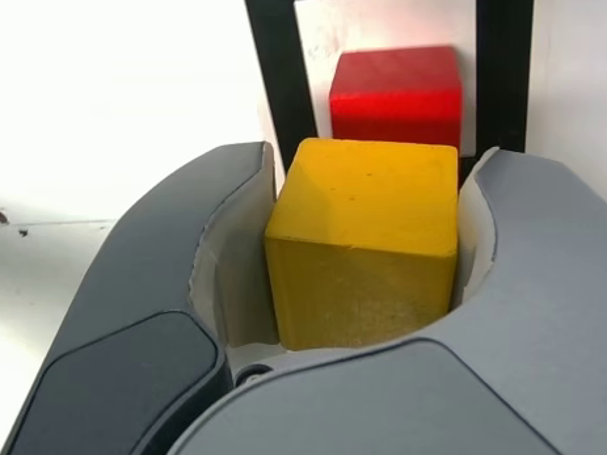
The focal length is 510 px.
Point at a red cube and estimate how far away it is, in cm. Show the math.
Pixel: (390, 95)
Edges: (331, 91), (460, 97)
Apparent size = √((460 − 331)² + (97 − 91)²) = 129 px
Actual size ≈ 3.9 cm
Distance = focal length × actual size ÷ apparent size = 510 × 3.9 ÷ 129 = 15.4 cm
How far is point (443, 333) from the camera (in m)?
0.07
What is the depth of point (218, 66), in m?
0.20
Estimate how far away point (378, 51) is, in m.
0.18
